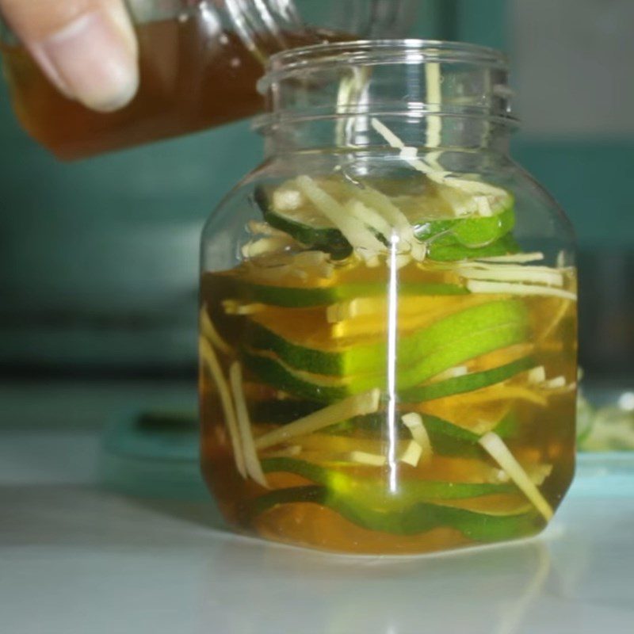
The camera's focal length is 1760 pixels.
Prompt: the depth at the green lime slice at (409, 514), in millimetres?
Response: 355

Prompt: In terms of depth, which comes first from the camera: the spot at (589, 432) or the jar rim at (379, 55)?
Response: jar rim at (379, 55)

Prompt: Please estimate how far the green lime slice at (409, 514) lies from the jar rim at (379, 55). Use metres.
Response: 0.096

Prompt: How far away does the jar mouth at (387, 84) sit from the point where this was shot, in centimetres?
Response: 37.4

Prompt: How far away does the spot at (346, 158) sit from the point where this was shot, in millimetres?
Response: 378

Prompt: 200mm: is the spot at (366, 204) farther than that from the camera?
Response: Yes.

